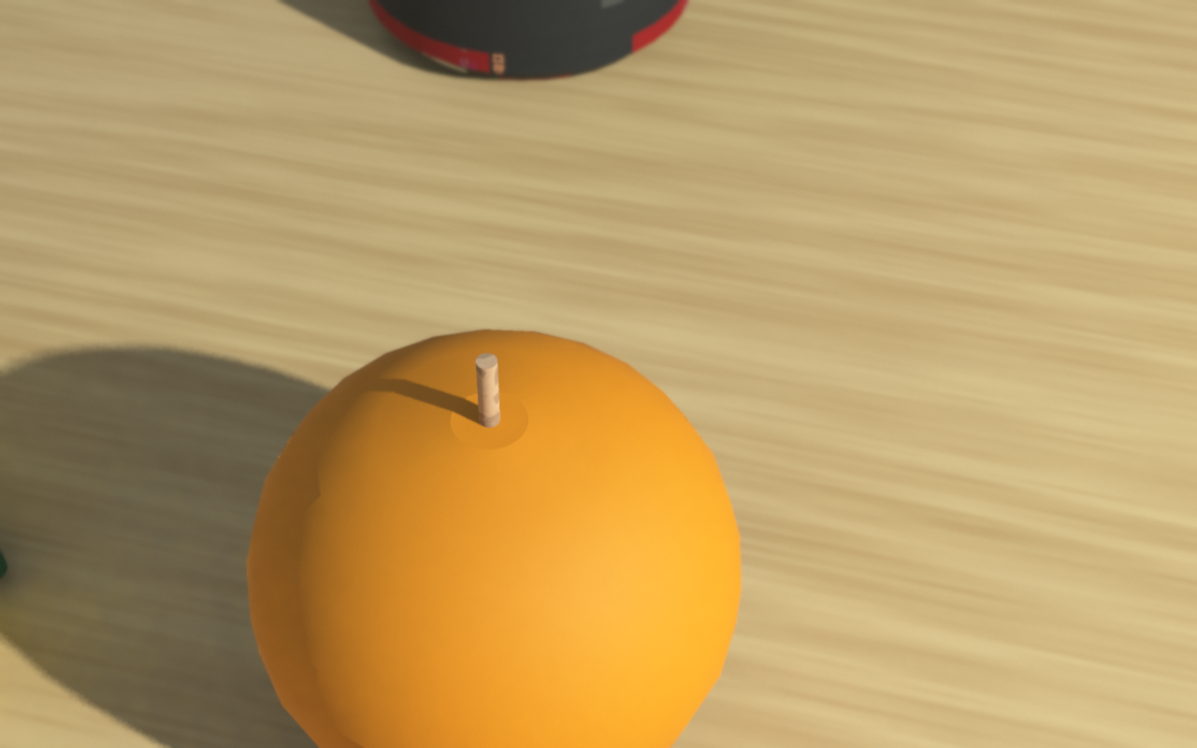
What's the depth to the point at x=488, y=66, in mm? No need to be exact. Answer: The point at x=488, y=66 has a depth from the camera of 321 mm.
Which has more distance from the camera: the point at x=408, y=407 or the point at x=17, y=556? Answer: Of the point at x=17, y=556 and the point at x=408, y=407, the more remote from the camera is the point at x=17, y=556.
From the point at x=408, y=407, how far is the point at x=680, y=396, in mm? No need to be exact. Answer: The real-world distance between the point at x=408, y=407 and the point at x=680, y=396 is approximately 90 mm.
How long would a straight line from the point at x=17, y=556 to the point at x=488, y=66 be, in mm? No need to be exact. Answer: The actual distance between the point at x=17, y=556 and the point at x=488, y=66 is close to 139 mm.
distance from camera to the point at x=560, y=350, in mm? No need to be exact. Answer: The camera sees the point at x=560, y=350 at a depth of 198 mm.
